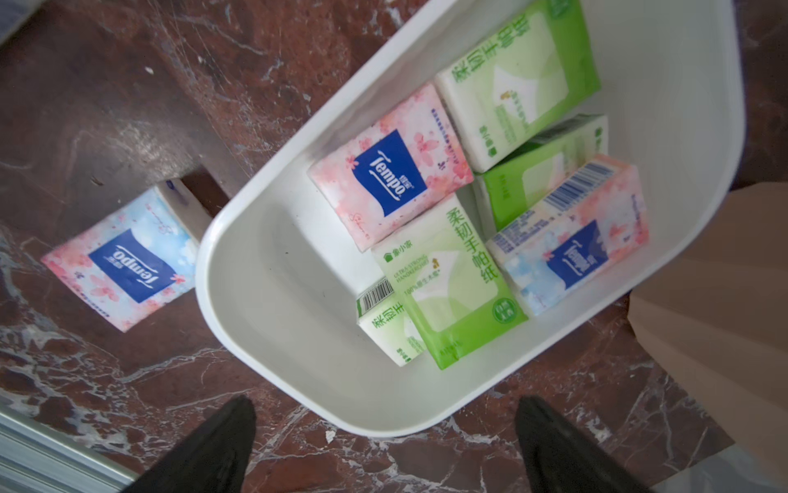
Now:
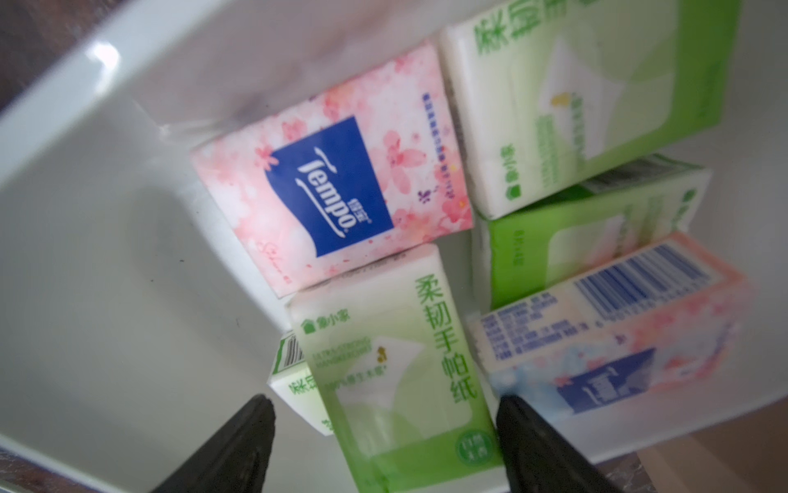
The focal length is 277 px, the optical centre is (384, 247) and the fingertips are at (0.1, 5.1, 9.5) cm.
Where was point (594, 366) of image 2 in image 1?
[563, 240]
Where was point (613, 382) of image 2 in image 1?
[581, 253]
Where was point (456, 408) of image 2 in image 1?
[487, 286]
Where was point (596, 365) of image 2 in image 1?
[564, 239]
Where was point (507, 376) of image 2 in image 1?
[513, 260]
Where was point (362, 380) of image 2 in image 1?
[426, 282]
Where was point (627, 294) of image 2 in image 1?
[573, 194]
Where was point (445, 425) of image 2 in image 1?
[483, 299]
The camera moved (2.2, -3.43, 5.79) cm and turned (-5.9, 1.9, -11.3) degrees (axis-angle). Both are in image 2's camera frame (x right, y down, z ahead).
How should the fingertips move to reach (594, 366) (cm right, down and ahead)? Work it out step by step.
In image 1: (563, 240)
Lens distortion: small
Corrected for the turn = (563, 240) rotated by (5.9, -1.9, 11.3) degrees = (551, 246)
Parallax in y = 246 - 366 = -120 px
Pixels from centre = 246 - 247 = -1 px
Depth = (focal length * move down - pixels from centre * move ahead) / parallax = (277 * (-3.43) - (-1) * 5.79) / (-120) = (-950.11 - (-5.79)) / (-120) = -944.32 / (-120) = 7.9 cm
Right of the camera ~ 6.0 cm
Down from the camera ~ 3.2 cm
From the fingertips = (right, down, depth) - fingertips = (6.0, 3.2, 7.9) - (0.1, 5.1, 9.5) = (5.9, -1.9, -1.6) cm
Between the fingers? no
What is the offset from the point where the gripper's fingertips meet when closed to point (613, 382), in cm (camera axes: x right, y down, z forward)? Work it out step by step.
In image 1: (581, 253)
Lens distortion: small
Corrected for the turn = (581, 253) rotated by (5.9, -1.9, 11.3) degrees = (565, 261)
Parallax in y = 261 - 382 = -121 px
Pixels from centre = 261 - 247 = 14 px
Depth = (focal length * move down - pixels from centre * move ahead) / parallax = (277 * (-3.43) - 14 * 5.79) / (-121) = (-950.11 - 81.06) / (-121) = -1031.17 / (-121) = 8.5 cm
Right of the camera ~ 7.1 cm
Down from the camera ~ 3.9 cm
From the fingertips = (right, down, depth) - fingertips = (7.1, 3.9, 8.5) - (0.1, 5.1, 9.5) = (7.0, -1.2, -1.0) cm
Between the fingers? no
